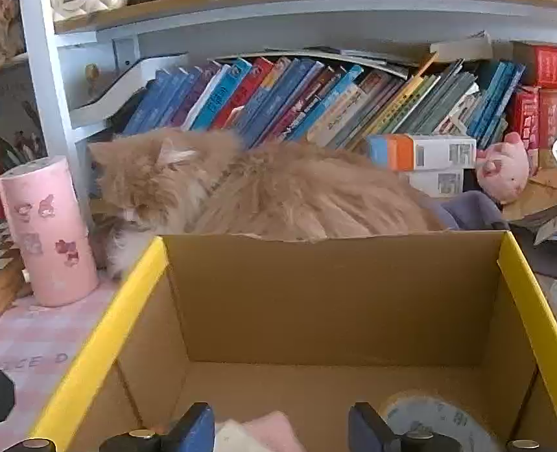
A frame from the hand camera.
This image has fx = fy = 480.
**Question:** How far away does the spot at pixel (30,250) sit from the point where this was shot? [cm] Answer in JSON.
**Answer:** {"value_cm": 48.5}

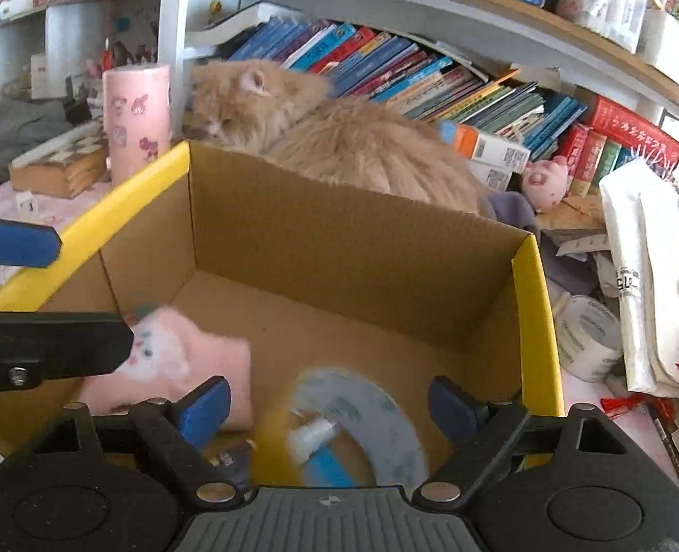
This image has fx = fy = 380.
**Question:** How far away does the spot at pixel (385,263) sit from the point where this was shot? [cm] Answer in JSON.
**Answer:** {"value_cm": 25.2}

